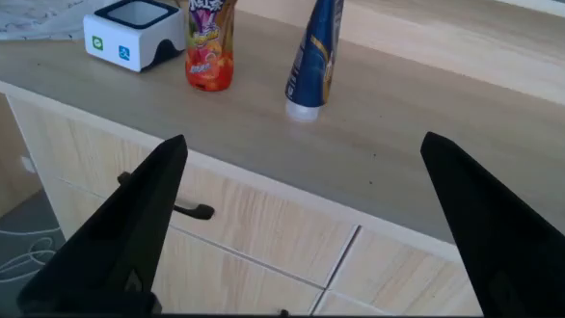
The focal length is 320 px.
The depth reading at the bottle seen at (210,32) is 38.3 cm.
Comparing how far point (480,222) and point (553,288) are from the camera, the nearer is point (553,288).
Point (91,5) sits 50.5 cm from the camera.
